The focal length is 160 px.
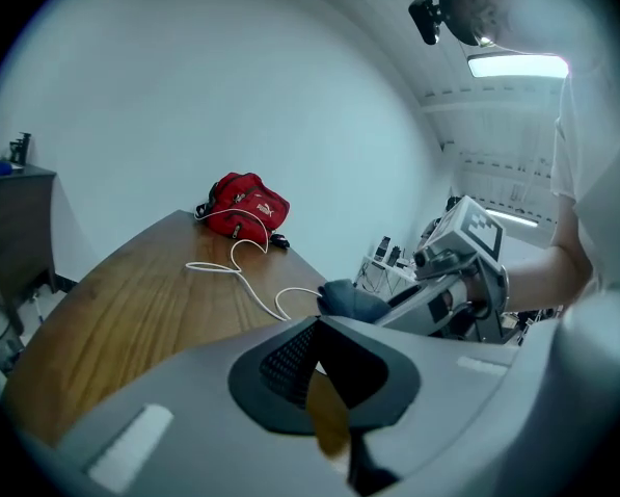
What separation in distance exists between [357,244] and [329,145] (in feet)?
2.895

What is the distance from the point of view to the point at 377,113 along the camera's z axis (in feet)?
3.400

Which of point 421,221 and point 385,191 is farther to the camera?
point 421,221

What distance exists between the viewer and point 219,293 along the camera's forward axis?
0.273 meters

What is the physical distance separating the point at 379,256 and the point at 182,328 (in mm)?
1548

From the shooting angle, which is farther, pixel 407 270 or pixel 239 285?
pixel 407 270

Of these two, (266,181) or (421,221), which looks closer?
(266,181)

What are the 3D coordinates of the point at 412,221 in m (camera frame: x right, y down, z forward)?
(1.353, -0.340, 1.828)

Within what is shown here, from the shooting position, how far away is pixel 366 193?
1.260 meters

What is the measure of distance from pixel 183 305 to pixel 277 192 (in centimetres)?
82.5

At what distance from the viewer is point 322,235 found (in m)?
1.184

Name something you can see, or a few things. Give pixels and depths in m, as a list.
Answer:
- cloth (350, 299): 0.136 m

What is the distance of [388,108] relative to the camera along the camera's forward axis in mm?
1072

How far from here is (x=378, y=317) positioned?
0.425 ft

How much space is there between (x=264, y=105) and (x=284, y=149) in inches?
11.19

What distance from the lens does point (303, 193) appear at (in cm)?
99.1

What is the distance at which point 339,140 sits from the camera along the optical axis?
968 mm

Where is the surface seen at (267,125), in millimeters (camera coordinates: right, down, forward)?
(-245, -694, 730)
